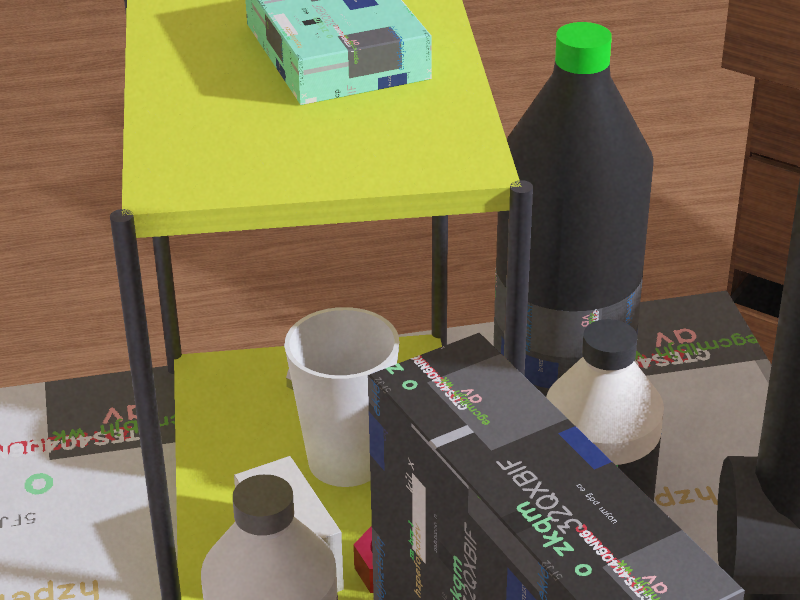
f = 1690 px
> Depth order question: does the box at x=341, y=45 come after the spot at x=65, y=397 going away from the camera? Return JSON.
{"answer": false}
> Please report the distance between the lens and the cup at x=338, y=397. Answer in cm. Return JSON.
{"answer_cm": 101.5}
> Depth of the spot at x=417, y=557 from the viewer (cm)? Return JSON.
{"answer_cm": 74.4}
